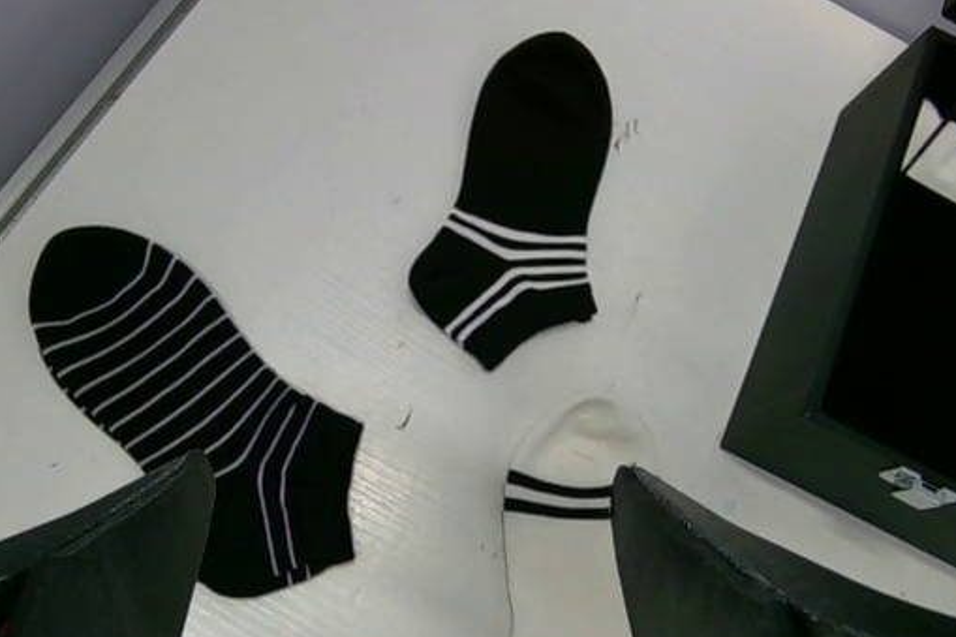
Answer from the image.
Input: Where should a highlight box go to cover the black box @ (891, 395), left or right?
Output: Right
Input: Could the gripper sweep through the whole left half of the photo and hit the part of the black box @ (891, 395)?
Output: No
